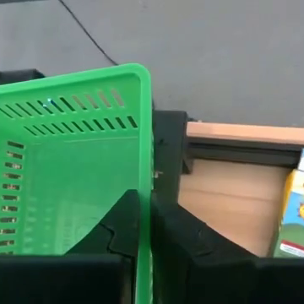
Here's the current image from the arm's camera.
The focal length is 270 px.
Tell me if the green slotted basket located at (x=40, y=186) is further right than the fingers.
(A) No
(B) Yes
A
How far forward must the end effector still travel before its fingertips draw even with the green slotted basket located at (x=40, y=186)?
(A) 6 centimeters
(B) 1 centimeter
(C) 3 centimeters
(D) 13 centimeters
A
